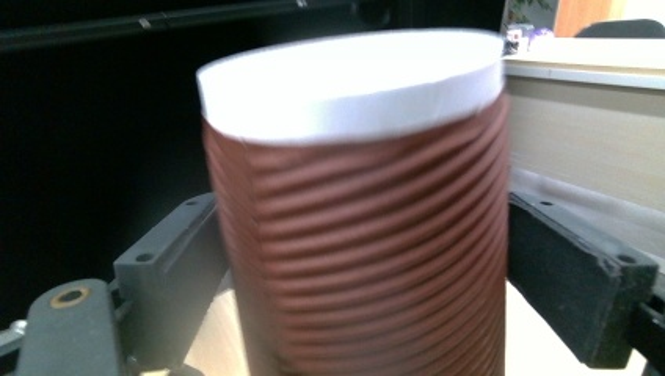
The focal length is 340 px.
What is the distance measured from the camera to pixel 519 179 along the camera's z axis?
1886 mm

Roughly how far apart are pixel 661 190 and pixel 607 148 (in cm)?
23.4

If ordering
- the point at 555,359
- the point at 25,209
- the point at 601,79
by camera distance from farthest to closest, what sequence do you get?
the point at 601,79 > the point at 25,209 > the point at 555,359

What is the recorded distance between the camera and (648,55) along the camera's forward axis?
138.9 cm

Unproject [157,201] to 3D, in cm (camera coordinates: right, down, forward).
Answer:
(-61.5, 4.8, 119.9)

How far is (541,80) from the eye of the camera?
1.51 m

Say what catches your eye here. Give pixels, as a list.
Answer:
- upside-down top cup (356, 212)

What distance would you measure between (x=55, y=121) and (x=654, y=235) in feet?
7.57

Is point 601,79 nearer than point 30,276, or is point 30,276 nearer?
point 30,276

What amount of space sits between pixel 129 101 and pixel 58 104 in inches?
6.86

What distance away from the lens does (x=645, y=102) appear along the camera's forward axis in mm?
1241

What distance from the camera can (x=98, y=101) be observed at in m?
1.00

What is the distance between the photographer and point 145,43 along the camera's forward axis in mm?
1014

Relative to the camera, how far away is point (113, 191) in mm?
1109

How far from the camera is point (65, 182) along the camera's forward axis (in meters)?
1.02

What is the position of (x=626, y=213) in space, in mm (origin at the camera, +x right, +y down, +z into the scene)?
(1352, 121, 1552)

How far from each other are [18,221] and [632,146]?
2134mm

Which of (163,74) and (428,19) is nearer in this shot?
(163,74)
